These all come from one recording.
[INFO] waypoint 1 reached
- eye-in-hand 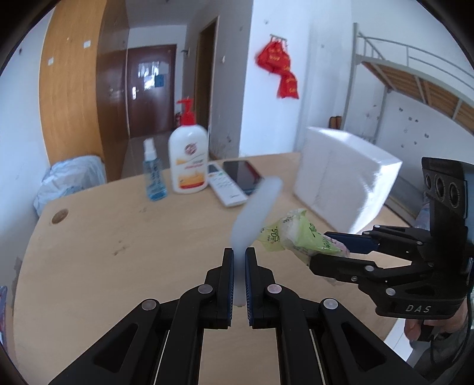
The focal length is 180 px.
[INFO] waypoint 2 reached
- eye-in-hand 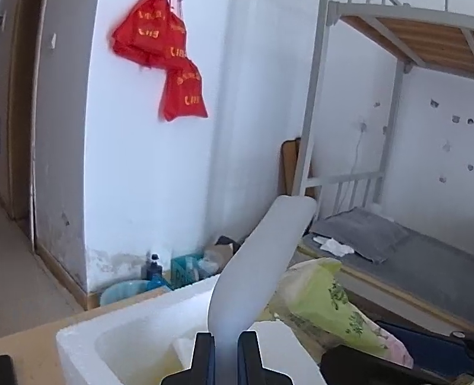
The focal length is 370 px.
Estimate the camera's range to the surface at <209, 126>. 192.6 cm
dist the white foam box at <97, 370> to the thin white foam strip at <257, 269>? 13.8 cm
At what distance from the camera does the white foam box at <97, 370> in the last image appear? 19.2 cm
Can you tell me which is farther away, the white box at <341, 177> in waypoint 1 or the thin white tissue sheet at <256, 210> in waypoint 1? the white box
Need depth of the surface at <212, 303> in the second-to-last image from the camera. 7.4 cm
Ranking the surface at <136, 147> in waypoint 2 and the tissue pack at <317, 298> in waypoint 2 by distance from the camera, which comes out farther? the surface at <136, 147> in waypoint 2
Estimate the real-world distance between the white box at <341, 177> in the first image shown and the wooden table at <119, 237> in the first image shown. 40.9 cm
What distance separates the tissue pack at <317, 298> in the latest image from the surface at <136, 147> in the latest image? 160.4 cm
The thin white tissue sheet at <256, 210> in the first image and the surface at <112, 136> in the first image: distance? 222.5 cm
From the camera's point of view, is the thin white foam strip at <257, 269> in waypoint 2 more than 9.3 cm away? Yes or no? yes
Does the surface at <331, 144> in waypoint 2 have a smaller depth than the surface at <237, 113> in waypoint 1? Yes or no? no
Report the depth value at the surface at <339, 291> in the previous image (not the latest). 21.8 cm
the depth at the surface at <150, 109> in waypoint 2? 163.9 cm
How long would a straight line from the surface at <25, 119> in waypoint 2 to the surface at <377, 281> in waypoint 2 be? 257.3 cm
